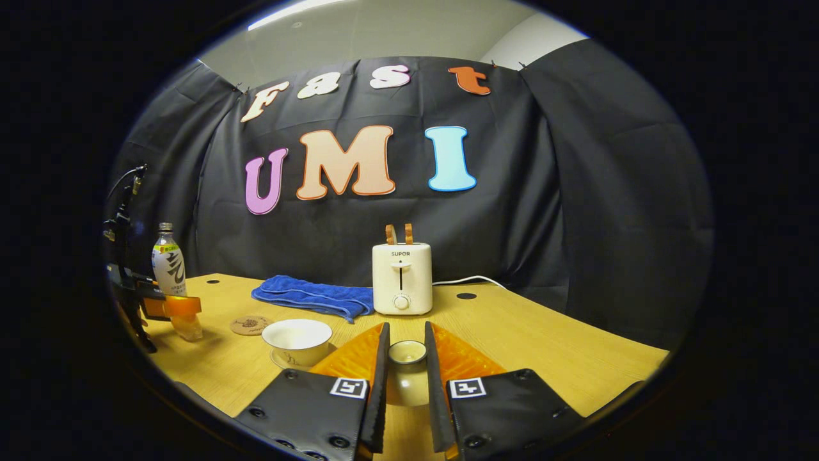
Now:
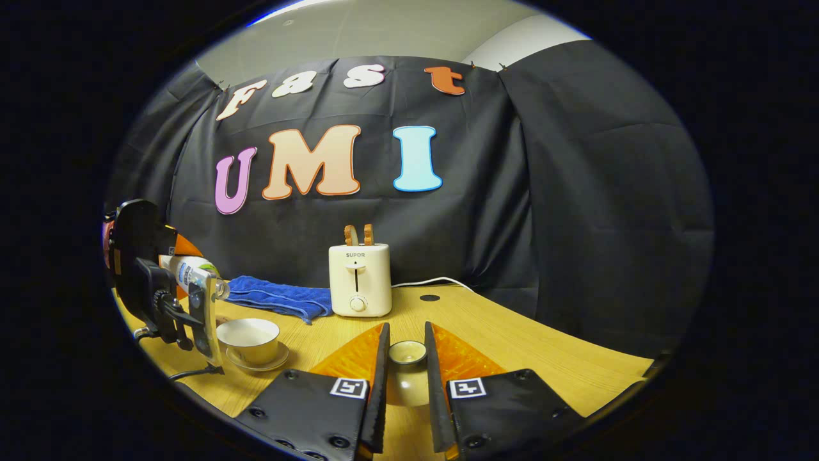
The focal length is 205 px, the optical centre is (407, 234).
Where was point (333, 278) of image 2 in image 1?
[376, 277]
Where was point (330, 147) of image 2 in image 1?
[363, 148]
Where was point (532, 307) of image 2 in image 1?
[562, 305]
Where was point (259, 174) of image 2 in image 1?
[292, 175]
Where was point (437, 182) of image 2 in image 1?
[472, 181]
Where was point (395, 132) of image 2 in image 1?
[427, 132]
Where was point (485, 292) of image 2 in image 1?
[518, 291]
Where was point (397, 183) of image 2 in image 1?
[431, 183]
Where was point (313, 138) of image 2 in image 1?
[345, 139]
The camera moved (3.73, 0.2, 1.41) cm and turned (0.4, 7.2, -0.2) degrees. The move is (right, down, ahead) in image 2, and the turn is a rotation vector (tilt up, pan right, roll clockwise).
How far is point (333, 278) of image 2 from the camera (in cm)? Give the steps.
In image 1: (376, 277)
Lens distortion: too large to triangulate
Estimated depth: about 41.1 cm
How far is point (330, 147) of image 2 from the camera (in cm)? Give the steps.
In image 1: (363, 148)
Lens distortion: too large to triangulate
Estimated depth: about 68.6 cm
